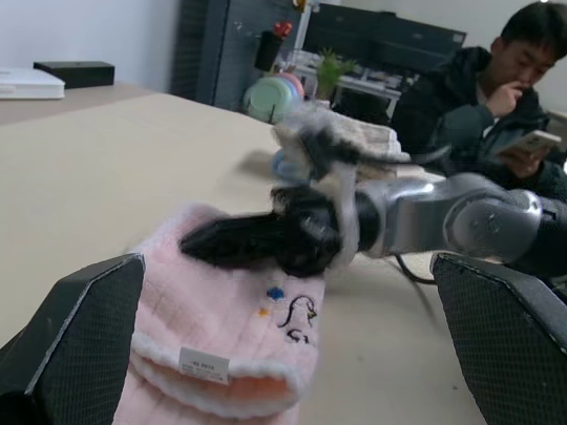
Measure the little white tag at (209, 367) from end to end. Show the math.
Real size ~ 2.4 cm
Edges: (180, 359), (228, 373)
Size in pixels = sqrt((228 - 180)**2 + (373 - 359)**2) = 50 px
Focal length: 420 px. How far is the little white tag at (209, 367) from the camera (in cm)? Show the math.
Distance from the camera = focal length * real size / size in pixels = 420 * 2.4 / 50 = 20.2 cm
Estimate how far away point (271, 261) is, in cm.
29.7
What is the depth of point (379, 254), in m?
0.322
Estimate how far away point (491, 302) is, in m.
0.078
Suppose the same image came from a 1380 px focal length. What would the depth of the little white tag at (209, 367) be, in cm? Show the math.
Distance from the camera = focal length * real size / size in pixels = 1380 * 2.4 / 50 = 66.2 cm
